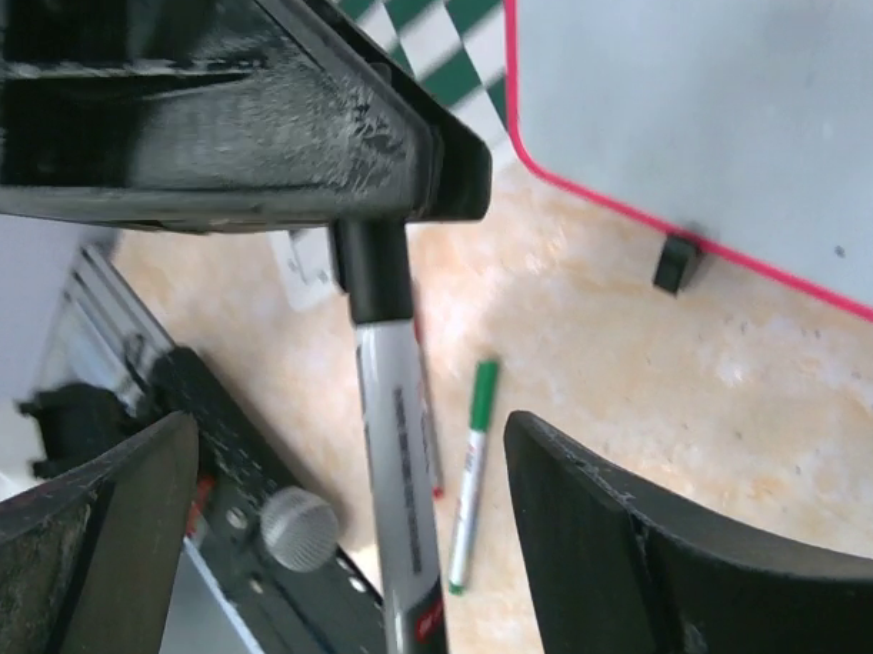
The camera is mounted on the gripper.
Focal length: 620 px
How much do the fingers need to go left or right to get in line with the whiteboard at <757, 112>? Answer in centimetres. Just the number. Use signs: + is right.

14.5

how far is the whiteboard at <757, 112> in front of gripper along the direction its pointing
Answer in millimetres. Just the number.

124

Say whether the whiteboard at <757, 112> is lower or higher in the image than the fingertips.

higher

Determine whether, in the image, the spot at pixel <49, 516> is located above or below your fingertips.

below

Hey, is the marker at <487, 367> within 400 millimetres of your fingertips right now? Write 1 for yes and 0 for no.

1

